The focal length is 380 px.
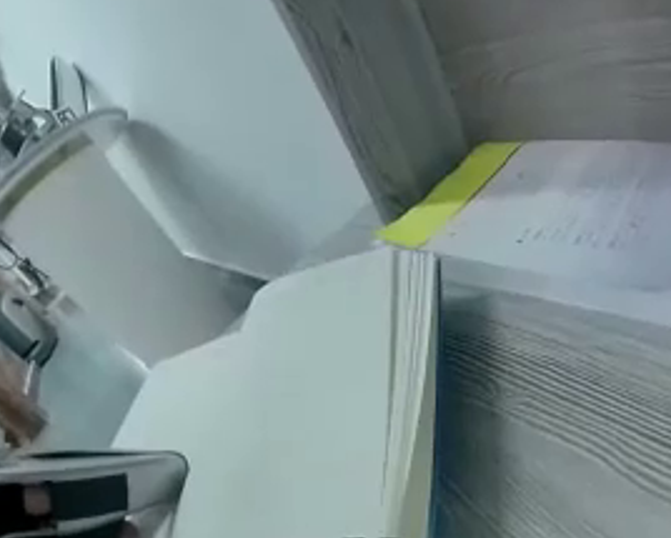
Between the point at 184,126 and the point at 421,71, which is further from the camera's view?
the point at 184,126

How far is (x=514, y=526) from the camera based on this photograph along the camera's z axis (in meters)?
0.11

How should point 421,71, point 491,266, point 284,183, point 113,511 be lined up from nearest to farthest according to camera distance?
point 113,511 → point 491,266 → point 421,71 → point 284,183

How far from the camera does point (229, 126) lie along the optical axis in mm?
754

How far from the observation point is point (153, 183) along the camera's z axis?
57.92 inches

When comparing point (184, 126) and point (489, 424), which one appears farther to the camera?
point (184, 126)

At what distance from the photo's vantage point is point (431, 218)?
0.930 ft

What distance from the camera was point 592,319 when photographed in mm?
162

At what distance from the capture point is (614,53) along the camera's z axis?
226mm

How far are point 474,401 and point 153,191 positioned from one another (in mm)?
1652

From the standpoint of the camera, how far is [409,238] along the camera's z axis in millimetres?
272

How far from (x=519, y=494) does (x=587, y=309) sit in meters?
0.10

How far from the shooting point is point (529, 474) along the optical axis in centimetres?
12.0

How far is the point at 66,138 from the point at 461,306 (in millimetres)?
829

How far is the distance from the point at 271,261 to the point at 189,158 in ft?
1.20

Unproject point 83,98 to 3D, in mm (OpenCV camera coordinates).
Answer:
(-875, -627, 1219)

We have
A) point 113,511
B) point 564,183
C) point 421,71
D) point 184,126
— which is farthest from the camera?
point 184,126

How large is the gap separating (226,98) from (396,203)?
1.654ft

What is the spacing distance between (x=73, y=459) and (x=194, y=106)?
0.80 metres

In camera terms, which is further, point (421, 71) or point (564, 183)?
point (421, 71)

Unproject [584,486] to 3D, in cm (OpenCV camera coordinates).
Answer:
(9.2, 7.7, 10.5)

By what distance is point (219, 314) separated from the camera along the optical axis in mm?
993

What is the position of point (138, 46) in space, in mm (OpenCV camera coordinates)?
(-430, -502, 775)
